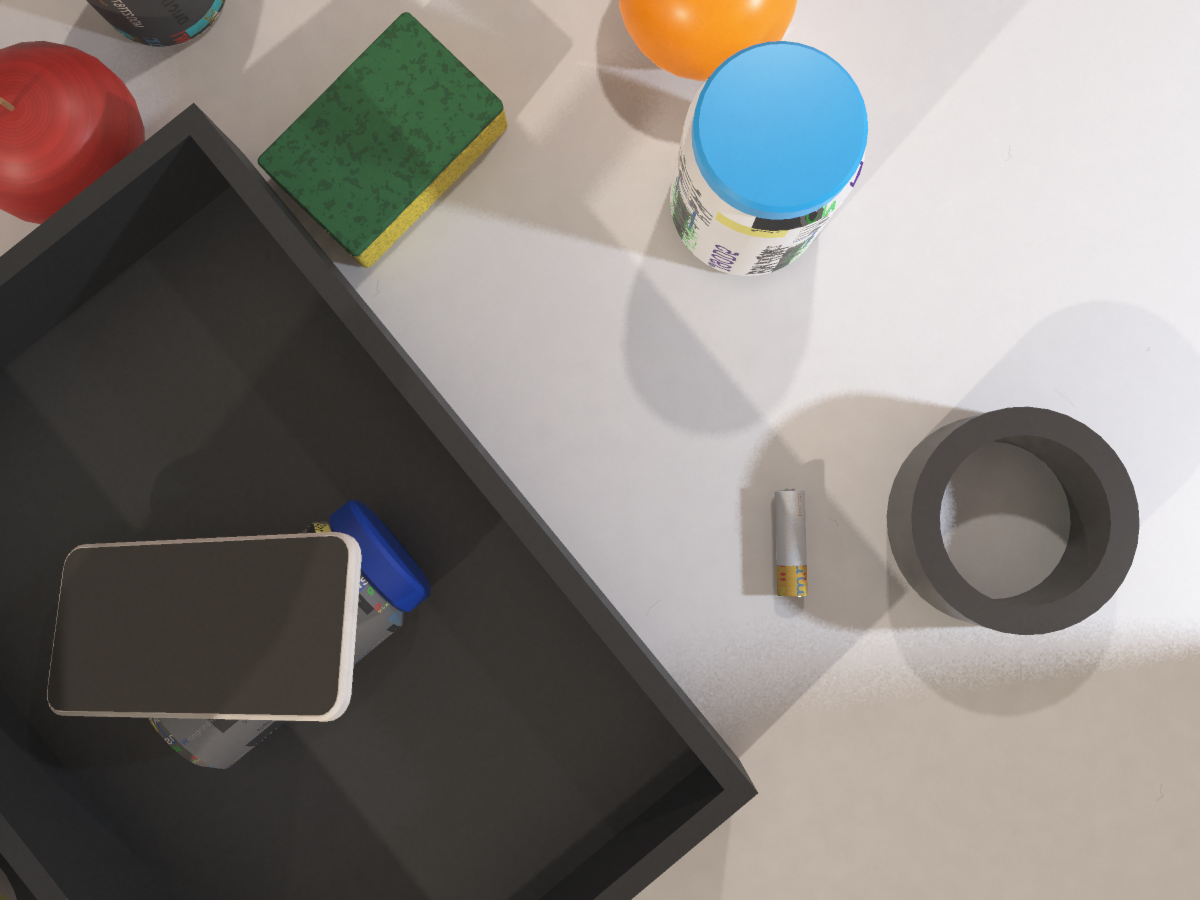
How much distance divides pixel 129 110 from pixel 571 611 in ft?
1.01

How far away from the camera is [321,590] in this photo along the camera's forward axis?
0.51 metres

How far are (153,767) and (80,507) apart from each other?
5.08 inches

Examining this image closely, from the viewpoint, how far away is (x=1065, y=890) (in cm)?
59.4

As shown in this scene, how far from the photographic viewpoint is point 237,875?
592 mm

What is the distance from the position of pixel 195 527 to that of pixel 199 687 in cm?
10.6

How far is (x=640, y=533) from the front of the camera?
1.979 ft

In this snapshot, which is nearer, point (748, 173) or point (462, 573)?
point (748, 173)

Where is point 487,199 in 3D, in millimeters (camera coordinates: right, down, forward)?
(-55, -123, 612)

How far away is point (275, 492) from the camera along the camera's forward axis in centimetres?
60.1

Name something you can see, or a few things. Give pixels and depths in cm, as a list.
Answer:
- battery [791,543]: 58.9 cm

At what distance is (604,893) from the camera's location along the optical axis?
1.707ft

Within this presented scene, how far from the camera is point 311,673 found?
1.633 feet

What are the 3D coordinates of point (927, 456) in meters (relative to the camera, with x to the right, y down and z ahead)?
(0.147, 0.003, 0.562)

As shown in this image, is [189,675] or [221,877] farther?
[221,877]

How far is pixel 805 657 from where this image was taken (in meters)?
0.60

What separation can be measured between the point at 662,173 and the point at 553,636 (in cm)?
23.1

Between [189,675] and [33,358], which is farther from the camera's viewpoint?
[33,358]
